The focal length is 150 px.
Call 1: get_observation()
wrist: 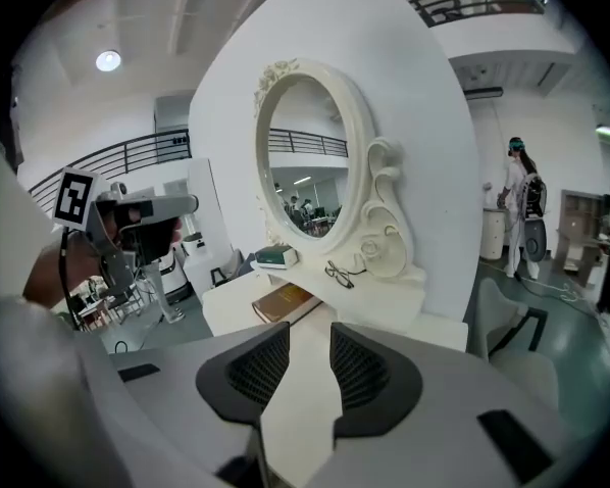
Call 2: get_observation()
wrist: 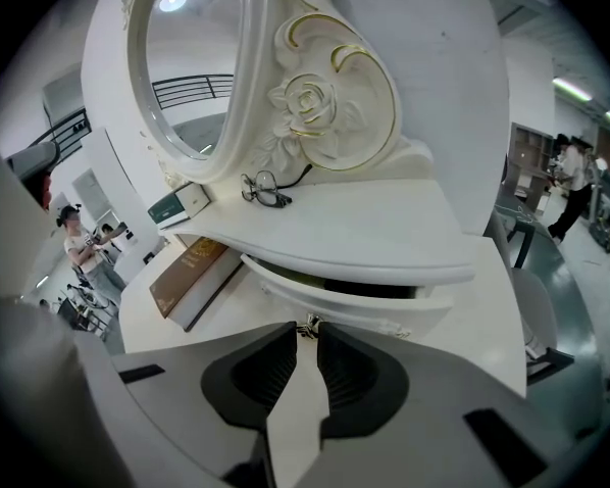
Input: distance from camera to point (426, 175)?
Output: about 135 millimetres
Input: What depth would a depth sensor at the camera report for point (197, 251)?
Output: about 266 millimetres
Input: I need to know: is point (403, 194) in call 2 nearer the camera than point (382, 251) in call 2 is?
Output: no
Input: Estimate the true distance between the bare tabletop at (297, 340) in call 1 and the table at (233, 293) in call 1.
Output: about 470 millimetres
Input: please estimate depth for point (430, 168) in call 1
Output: about 229 millimetres
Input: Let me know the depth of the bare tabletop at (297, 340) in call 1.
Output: about 363 millimetres
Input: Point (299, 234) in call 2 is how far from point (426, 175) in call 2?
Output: about 155 millimetres
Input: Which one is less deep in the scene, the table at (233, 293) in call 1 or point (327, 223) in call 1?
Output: point (327, 223) in call 1
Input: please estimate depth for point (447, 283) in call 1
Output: about 262 millimetres
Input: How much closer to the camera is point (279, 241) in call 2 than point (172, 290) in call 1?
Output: 2285 millimetres
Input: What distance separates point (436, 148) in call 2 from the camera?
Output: about 127 millimetres
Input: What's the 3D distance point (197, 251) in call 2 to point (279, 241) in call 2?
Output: about 236 millimetres
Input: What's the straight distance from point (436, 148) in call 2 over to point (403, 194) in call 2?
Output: about 85 millimetres
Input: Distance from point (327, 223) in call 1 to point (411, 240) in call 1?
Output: about 261 millimetres
